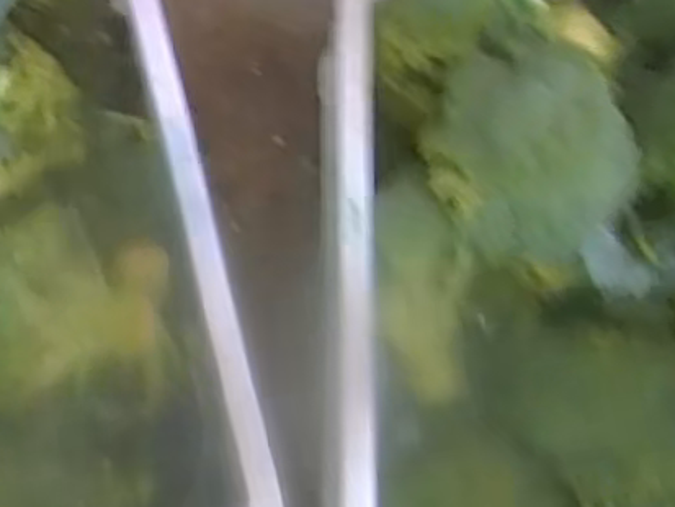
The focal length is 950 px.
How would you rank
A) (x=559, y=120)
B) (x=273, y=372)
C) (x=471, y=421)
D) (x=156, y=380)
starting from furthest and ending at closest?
(x=273, y=372)
(x=156, y=380)
(x=471, y=421)
(x=559, y=120)

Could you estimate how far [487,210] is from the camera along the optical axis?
54.9cm

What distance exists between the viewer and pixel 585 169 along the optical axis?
1.738 feet

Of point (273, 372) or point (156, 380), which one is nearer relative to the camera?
point (156, 380)

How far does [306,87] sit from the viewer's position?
0.888 m

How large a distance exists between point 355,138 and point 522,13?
0.416 ft

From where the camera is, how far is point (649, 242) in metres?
0.602

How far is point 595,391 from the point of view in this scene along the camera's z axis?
0.576 meters

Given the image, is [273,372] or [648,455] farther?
[273,372]

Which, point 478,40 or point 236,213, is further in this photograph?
point 236,213

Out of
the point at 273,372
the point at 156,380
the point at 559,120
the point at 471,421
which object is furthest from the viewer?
the point at 273,372

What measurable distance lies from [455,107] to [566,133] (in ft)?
0.217

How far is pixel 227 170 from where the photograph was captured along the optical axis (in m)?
0.875

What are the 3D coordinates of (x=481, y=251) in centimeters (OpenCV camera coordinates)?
(8.9, -0.2, 59.1)

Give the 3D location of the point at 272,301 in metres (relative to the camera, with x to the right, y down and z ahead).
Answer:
(-0.059, 0.043, 0.849)

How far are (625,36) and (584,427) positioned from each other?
28.2 centimetres

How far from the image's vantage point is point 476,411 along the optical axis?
23.12 inches

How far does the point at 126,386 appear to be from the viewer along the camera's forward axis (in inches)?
25.61

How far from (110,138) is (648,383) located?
431 millimetres

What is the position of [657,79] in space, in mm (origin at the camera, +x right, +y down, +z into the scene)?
(215, -117, 647)

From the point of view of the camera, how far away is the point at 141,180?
0.742 meters

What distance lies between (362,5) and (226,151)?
0.306 m

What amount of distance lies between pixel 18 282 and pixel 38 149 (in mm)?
116
